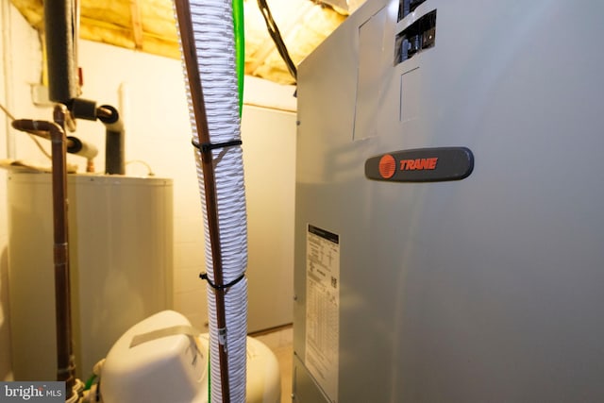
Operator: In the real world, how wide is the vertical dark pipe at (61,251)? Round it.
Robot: 3 centimeters
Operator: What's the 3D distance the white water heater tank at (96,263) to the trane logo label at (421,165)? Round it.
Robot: 98 centimeters
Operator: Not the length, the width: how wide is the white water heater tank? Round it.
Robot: 56 centimeters
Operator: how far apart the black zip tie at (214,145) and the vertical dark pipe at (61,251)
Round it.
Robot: 67 centimeters
